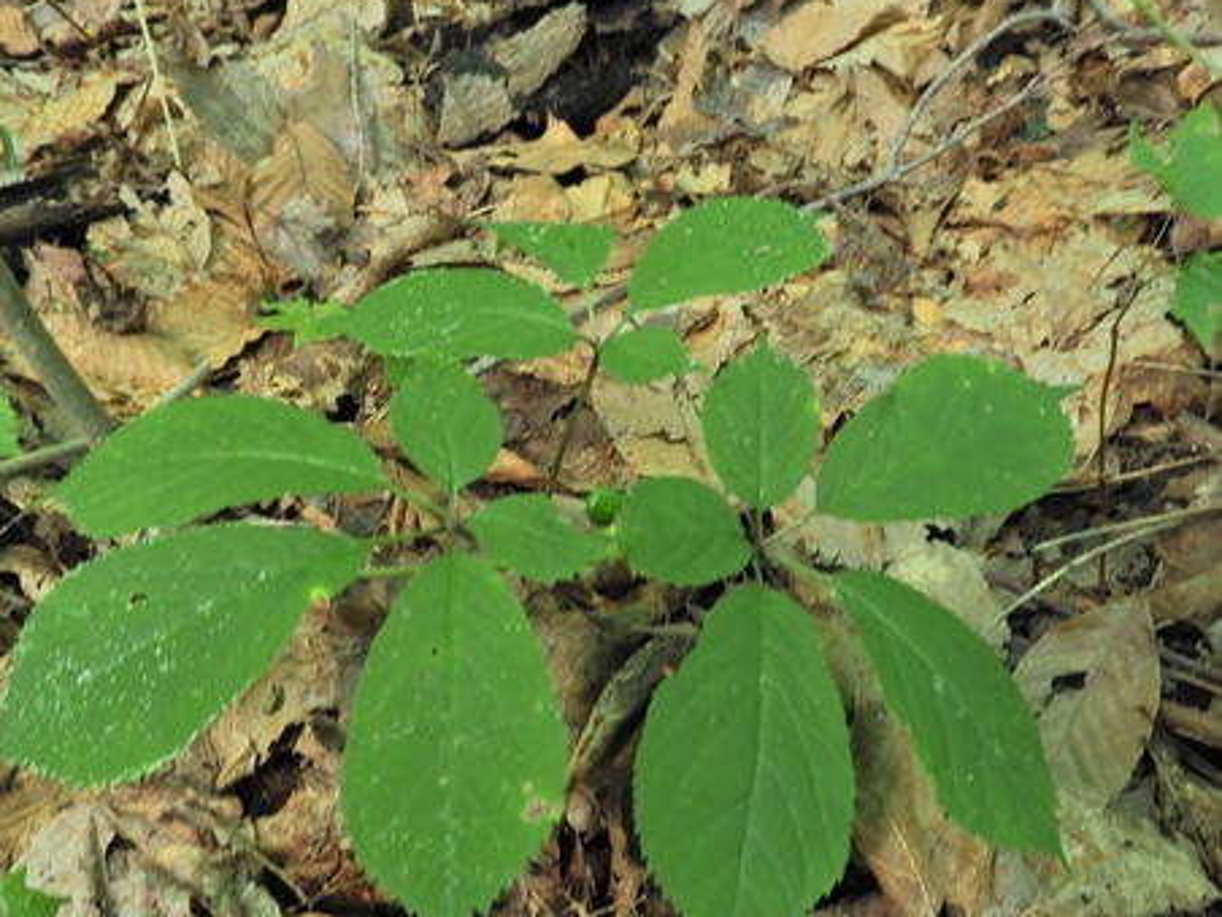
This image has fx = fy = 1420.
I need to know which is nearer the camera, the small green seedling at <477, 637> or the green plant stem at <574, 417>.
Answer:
The small green seedling.
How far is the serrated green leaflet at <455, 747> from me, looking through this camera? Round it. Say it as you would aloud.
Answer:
Thirty-one centimetres.
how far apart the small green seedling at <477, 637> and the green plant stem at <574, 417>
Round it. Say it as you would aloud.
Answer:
Nine centimetres.
